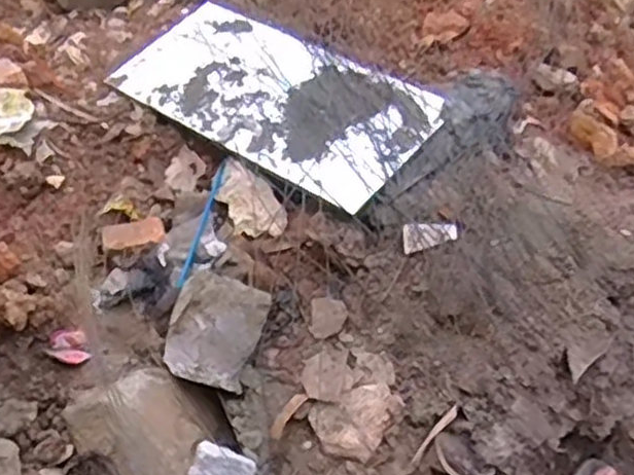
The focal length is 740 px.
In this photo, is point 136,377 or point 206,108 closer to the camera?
point 136,377

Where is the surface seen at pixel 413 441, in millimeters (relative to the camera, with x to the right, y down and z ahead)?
(120, 255, 919)

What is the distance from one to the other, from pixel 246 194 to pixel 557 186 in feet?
1.377

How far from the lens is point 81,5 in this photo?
157.3cm

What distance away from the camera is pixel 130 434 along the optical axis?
843 mm

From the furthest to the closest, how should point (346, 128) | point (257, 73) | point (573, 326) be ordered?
point (257, 73), point (346, 128), point (573, 326)

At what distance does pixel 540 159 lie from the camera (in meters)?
1.083

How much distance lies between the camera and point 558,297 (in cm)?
92.4

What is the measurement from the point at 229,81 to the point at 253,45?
0.098 m

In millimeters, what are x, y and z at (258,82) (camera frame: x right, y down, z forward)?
(-92, -239, 1180)

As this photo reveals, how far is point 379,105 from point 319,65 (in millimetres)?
139

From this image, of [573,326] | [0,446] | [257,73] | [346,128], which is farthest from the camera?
[257,73]

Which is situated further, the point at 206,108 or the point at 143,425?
the point at 206,108

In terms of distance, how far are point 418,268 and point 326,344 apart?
0.153 meters

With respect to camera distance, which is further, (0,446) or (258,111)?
(258,111)

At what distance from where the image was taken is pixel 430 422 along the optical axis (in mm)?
919

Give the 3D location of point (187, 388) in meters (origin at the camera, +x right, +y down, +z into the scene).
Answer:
(-0.167, 0.195, 0.937)

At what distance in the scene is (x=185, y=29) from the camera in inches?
51.53

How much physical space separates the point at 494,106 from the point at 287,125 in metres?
0.297

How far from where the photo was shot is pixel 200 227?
1017 millimetres

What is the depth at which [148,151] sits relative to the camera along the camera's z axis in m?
1.136

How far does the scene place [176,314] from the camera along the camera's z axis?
0.945 m

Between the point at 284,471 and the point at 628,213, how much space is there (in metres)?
0.537
